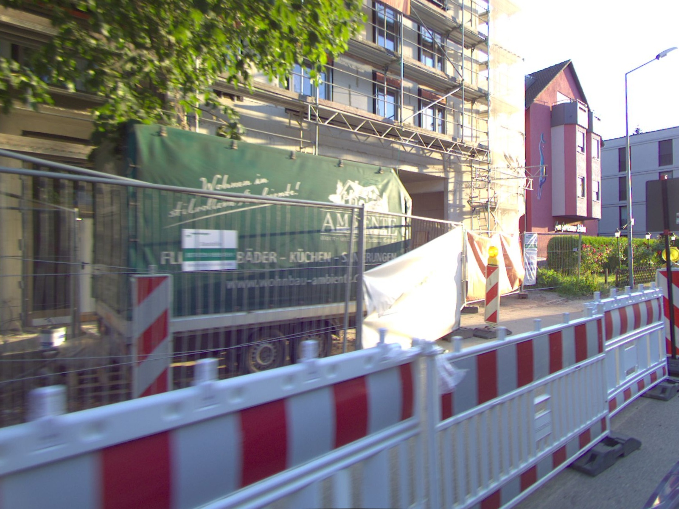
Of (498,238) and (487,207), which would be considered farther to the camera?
(487,207)

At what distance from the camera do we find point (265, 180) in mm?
4733

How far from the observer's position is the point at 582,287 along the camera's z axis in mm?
13666

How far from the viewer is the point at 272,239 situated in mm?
4761

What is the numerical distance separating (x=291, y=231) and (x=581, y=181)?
88.1 feet

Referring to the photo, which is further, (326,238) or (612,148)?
(612,148)

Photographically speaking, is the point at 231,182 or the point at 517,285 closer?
the point at 231,182

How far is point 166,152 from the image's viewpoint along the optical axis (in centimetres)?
412

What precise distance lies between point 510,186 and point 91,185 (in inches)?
629

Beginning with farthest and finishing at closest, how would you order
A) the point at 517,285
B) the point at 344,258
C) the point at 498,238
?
the point at 517,285 > the point at 498,238 > the point at 344,258

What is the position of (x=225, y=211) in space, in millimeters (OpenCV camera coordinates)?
(-1163, -420, 4370)

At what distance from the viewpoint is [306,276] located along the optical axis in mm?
5107

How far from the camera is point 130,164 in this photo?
3928mm

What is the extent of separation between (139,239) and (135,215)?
22cm

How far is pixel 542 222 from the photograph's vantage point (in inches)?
991

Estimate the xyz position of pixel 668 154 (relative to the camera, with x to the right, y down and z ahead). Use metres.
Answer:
(31.53, -9.23, 39.08)

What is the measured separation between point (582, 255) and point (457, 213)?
6.25 meters

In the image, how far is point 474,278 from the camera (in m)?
10.6

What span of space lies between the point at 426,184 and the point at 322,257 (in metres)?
12.0

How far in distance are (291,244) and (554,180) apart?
2620cm

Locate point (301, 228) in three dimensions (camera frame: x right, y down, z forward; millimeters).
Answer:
(-451, -296, 5004)

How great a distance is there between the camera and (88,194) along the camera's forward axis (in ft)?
9.13

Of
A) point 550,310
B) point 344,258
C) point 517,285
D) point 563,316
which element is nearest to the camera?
point 344,258
